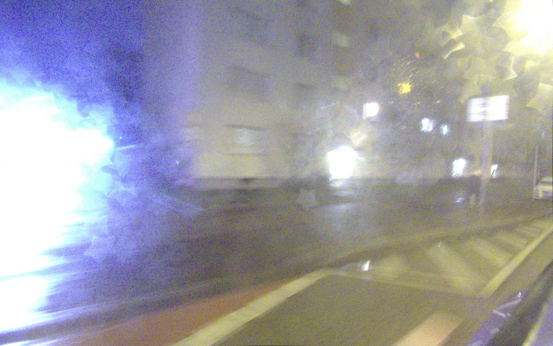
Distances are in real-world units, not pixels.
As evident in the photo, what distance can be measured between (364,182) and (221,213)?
48.3ft

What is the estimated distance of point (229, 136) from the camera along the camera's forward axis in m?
14.1

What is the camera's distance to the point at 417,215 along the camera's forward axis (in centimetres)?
915

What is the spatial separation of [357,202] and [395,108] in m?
13.3

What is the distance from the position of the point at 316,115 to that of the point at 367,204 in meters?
7.57

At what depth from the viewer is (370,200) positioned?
41.4ft

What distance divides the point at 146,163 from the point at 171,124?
8.31 ft

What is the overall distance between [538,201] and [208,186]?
57.5ft

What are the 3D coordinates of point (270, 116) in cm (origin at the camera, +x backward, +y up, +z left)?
(-1516, 271, 10)

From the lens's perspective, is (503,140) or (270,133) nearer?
(270,133)

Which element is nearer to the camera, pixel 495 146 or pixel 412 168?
pixel 412 168

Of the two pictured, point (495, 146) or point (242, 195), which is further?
point (495, 146)

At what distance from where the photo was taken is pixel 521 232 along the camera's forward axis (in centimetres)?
751

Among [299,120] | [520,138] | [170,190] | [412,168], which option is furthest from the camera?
[520,138]

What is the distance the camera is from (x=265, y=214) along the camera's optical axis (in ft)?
27.0

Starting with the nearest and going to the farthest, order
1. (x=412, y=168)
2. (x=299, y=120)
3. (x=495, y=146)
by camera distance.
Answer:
1. (x=299, y=120)
2. (x=412, y=168)
3. (x=495, y=146)

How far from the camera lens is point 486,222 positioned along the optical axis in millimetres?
8378

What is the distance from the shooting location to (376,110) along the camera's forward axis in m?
21.5

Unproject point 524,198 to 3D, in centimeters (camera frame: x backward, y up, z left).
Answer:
(-1686, -162, -1482)

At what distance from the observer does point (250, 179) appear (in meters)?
15.0

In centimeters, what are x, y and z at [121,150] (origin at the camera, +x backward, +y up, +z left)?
(-1825, 115, 964)

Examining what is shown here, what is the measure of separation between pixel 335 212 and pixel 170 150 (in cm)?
1073

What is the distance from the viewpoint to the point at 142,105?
22.7 metres
